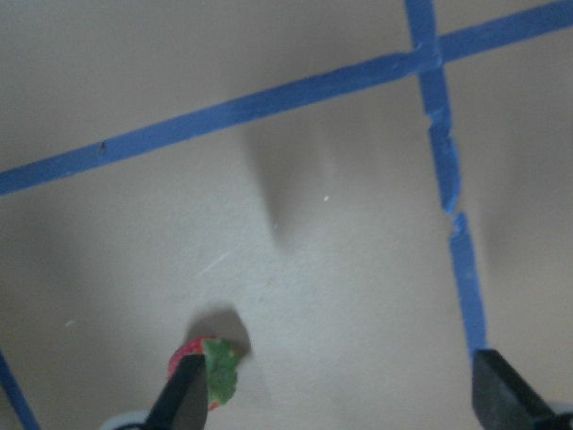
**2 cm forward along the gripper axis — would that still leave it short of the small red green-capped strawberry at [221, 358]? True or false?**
true

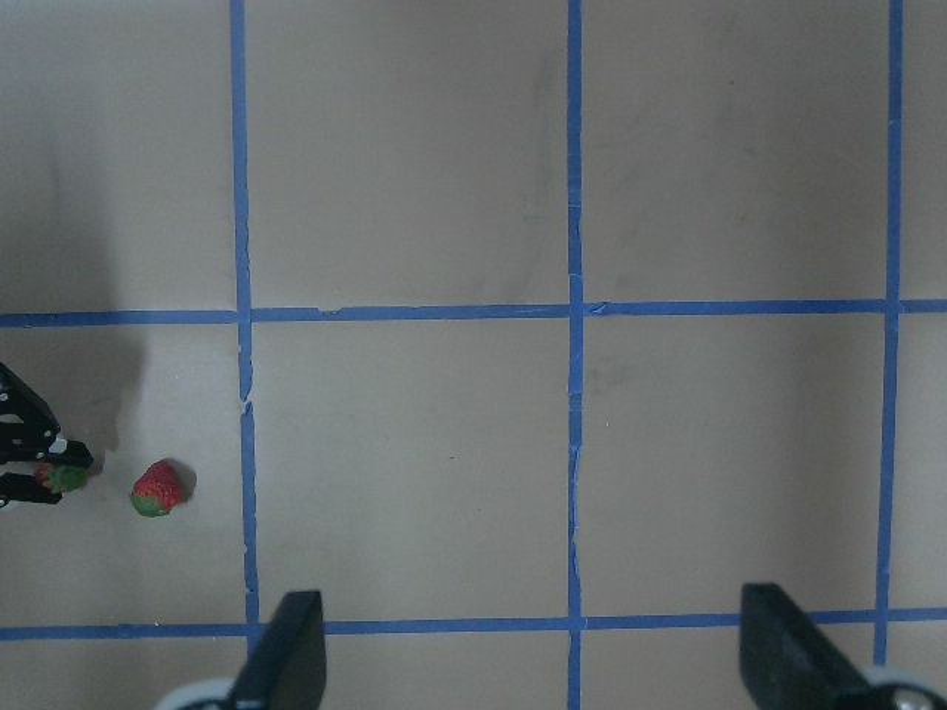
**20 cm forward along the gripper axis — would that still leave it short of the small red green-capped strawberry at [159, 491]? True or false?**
true

